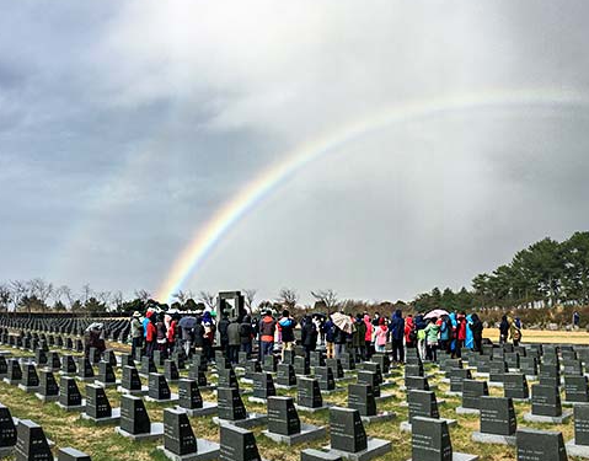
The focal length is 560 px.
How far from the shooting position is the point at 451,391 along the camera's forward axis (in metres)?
13.3

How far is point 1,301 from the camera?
7015cm

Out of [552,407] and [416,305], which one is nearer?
[552,407]

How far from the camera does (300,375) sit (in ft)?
52.9

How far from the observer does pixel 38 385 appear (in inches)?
560

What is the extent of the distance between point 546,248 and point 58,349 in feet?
168

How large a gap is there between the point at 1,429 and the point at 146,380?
7.61 meters

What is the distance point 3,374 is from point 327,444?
11.4 metres

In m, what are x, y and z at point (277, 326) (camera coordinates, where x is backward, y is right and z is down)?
(-21.91, -0.68, 3.80)

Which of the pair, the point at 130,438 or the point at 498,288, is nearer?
the point at 130,438

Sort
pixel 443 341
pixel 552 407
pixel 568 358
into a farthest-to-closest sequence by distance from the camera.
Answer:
pixel 443 341
pixel 568 358
pixel 552 407

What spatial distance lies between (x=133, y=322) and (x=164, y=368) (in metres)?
4.68

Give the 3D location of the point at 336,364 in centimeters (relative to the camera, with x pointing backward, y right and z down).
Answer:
(-1599, 121, 388)

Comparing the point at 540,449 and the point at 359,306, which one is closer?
the point at 540,449

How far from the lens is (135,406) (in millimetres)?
9555

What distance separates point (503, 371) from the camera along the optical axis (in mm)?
14986

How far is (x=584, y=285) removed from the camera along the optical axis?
54152mm

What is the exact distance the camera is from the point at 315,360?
17531 mm

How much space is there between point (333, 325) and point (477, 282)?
52.4 m

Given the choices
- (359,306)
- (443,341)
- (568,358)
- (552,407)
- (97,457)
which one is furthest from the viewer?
(359,306)

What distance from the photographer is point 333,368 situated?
52.2ft

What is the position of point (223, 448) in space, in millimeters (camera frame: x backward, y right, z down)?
(-7264, -932, 2852)

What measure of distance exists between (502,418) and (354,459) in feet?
8.79
